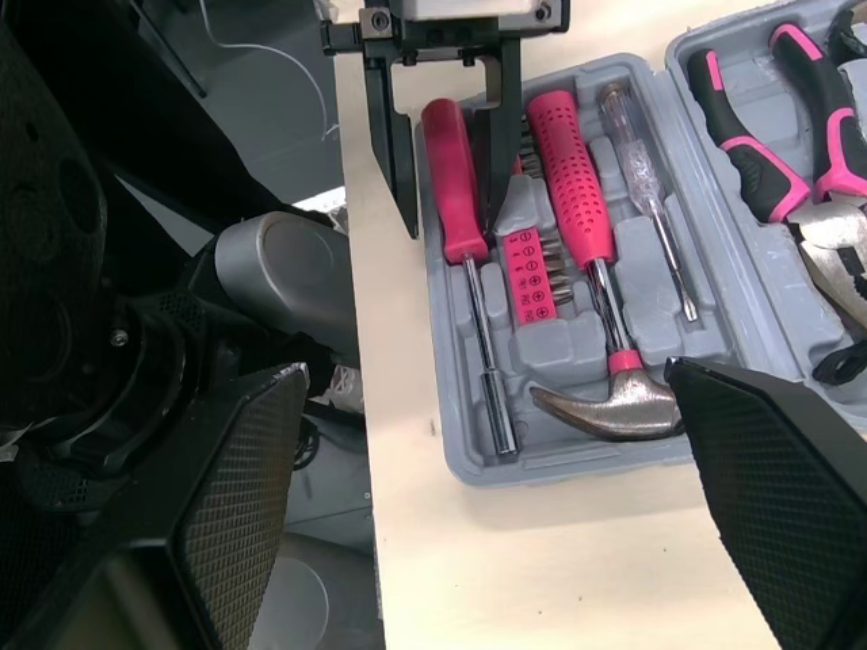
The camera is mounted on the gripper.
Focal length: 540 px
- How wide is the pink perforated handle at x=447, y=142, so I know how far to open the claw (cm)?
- 2.0 cm
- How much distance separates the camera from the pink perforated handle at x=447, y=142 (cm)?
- 24.5 cm
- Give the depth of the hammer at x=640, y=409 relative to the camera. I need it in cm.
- 19.3 cm
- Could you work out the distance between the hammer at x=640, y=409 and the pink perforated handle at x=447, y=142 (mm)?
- 143 mm
